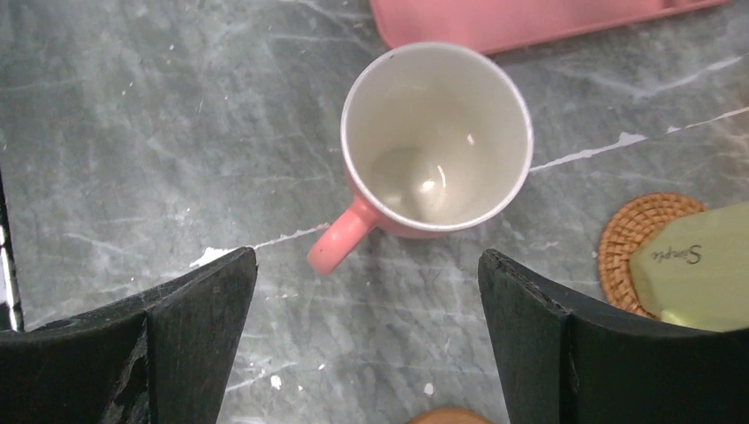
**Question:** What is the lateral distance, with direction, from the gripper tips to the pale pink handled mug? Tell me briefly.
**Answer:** Approximately 38 millimeters right.

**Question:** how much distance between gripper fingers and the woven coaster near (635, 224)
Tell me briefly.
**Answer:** Looks like 215 millimeters.

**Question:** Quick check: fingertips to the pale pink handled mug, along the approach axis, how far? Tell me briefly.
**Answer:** The pale pink handled mug: 97 millimeters.

